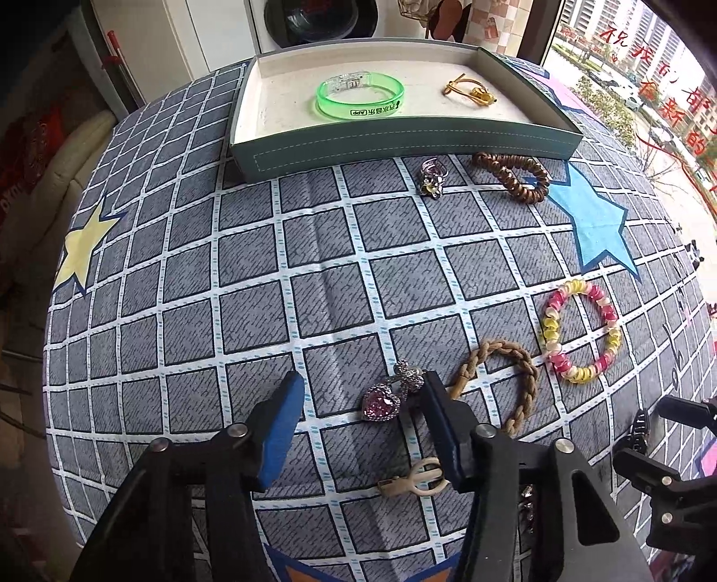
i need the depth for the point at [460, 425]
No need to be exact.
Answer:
approx. 8 cm
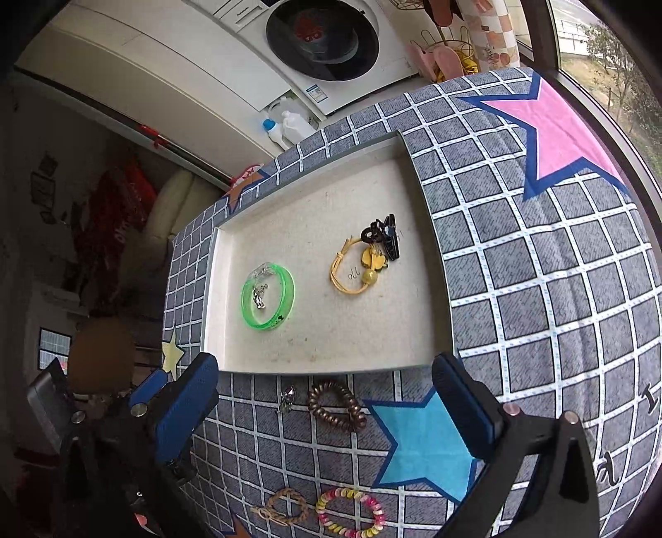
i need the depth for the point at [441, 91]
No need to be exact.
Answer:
approx. 22 cm
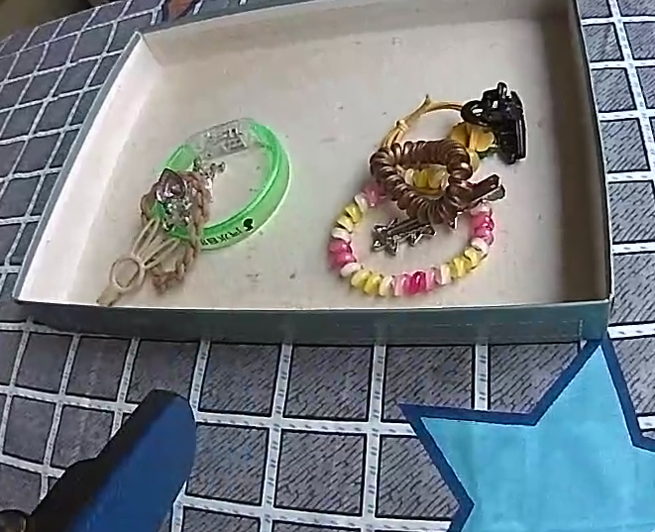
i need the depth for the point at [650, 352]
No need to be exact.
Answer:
approx. 22 cm
